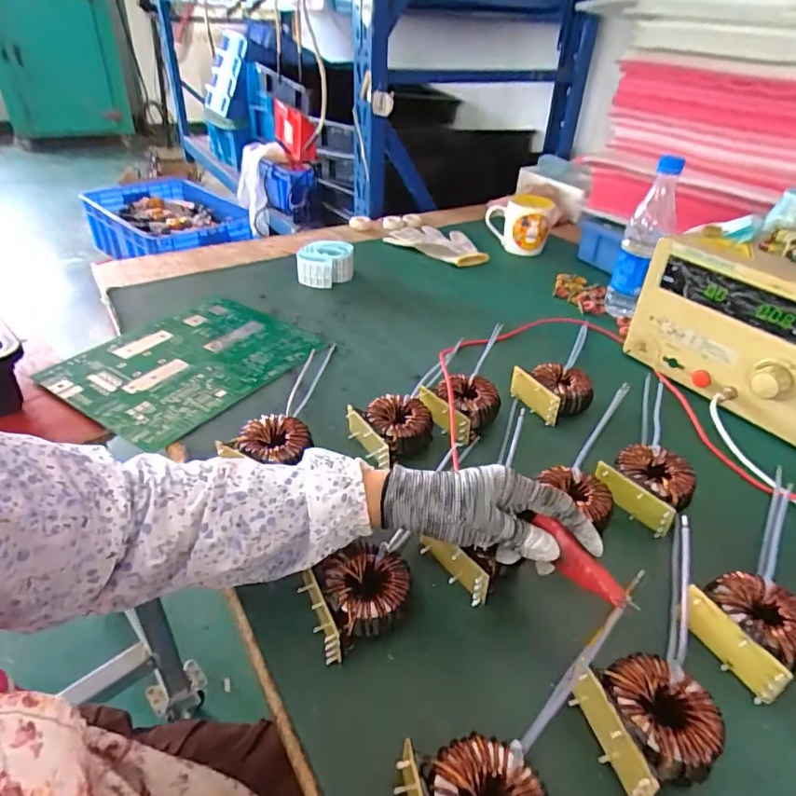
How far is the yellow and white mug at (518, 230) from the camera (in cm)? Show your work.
Edges: (484, 218), (555, 218)
Physical span ≈ 13.7 cm
Span in the image = 555 - 484 = 71 px
Focal length ≈ 530 px
Depth = focal length * physical span / span in the image = 530 * 13.7 / 71 = 102.3 cm
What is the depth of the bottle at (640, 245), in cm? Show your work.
Edges: (684, 160), (607, 313)
Physical span ≈ 25.1 cm
Span in the image = sqrt((684 - 607)^2 + (313 - 160)^2) = 171 px
Depth = focal length * physical span / span in the image = 530 * 25.1 / 171 = 77.8 cm
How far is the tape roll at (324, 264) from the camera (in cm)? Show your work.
Edges: (296, 264), (353, 264)
Physical span ≈ 9.6 cm
Span in the image = 353 - 296 = 57 px
Depth = focal length * physical span / span in the image = 530 * 9.6 / 57 = 89.3 cm
